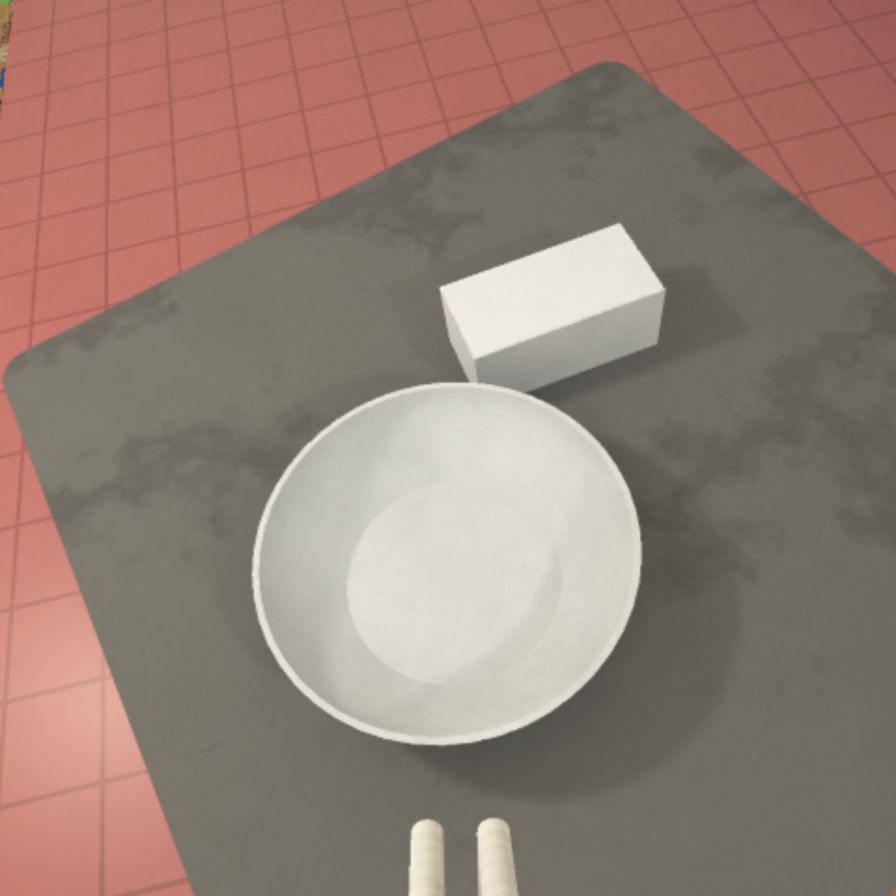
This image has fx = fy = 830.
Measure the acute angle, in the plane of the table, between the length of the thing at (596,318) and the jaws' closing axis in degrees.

19°

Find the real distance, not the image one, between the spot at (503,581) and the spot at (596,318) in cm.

14 cm

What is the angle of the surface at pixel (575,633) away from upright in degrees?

46°

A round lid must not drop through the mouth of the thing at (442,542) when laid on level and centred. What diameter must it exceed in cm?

16 cm

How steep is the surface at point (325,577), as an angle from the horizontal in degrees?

40°

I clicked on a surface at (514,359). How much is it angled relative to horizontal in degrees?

90°

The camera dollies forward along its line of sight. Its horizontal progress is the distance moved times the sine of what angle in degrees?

31°

